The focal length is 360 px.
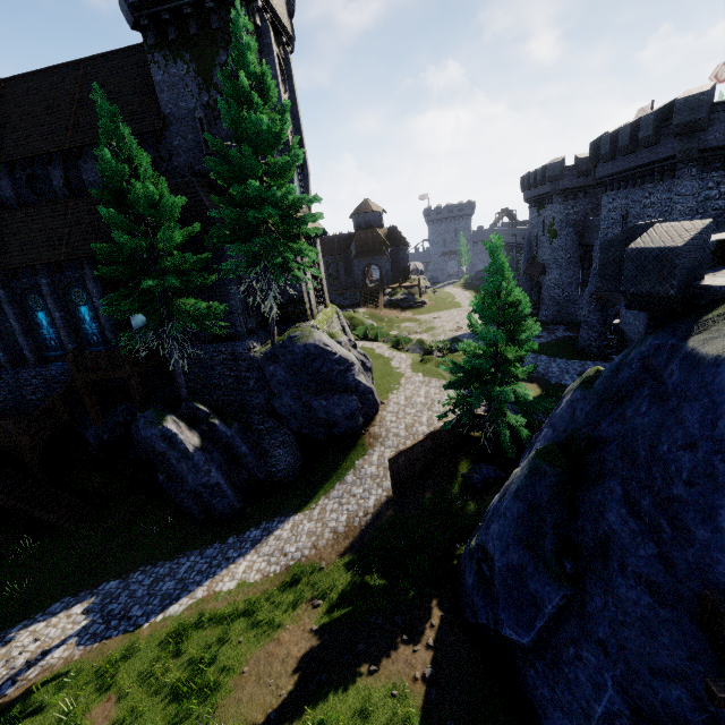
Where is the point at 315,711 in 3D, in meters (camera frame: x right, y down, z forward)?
(-1.35, 10.04, 10.41)

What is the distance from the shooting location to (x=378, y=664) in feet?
37.4

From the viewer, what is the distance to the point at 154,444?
17.4m

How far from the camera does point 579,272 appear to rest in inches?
1618

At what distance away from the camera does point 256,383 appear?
18953 millimetres

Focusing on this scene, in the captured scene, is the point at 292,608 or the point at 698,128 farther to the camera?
the point at 698,128

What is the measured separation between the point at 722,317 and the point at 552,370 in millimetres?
22698

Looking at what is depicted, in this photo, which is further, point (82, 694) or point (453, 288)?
point (453, 288)

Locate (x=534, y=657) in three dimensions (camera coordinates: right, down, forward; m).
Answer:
(4.76, 8.18, 10.05)

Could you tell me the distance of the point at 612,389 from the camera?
10359 mm

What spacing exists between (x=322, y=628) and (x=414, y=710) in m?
4.02

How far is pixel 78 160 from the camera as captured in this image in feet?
69.7

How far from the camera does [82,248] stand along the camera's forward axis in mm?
19797

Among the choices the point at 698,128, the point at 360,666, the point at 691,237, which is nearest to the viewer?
the point at 691,237

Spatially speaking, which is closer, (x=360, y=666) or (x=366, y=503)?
(x=360, y=666)

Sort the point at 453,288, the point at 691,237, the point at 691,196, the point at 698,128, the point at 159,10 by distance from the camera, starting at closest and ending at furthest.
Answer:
the point at 691,237 < the point at 159,10 < the point at 698,128 < the point at 691,196 < the point at 453,288

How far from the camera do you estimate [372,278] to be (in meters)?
70.9

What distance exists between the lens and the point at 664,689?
23.2 feet

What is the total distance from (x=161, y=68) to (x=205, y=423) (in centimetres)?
1899

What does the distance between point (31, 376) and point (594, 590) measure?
30.1 m

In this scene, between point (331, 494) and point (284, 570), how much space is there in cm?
414

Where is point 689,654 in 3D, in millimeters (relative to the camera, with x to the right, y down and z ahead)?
(6121, 5463, 6789)

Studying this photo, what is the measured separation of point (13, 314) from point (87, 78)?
584 inches
